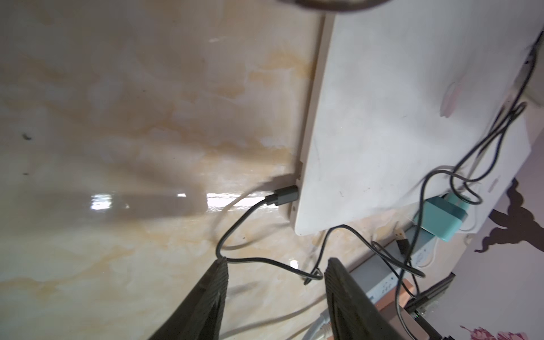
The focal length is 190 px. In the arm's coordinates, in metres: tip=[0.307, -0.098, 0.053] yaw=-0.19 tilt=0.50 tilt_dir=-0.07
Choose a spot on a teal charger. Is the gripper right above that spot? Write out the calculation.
Teal charger: at (444, 211)
Spot straight below the gripper: (245, 222)
Error right in the picture ≈ 0.264 m
Error up in the picture ≈ -0.070 m (measured in the arm's xy plane; from this camera angle, the point appears above the landing spot)
Picture right, in the arm's axes = (cos(yaw), sin(yaw)) = (cos(-0.19), sin(-0.19)) = (0.982, -0.189)
Picture up, in the arm's axes = (-sin(yaw), cos(yaw)) = (0.189, 0.982)
Move = error right × picture right + error up × picture up = 0.264 × (0.982, -0.189) + (-0.070) × (0.189, 0.982) = (0.246, -0.119) m
New position = tip + move = (0.307, -0.098) + (0.246, -0.119) = (0.553, -0.217) m
Distance to move = √(0.246² + (-0.119)²) = 0.273 m
Lined up (within 0.02 m)? 0.273 ≥ 0.02, so no
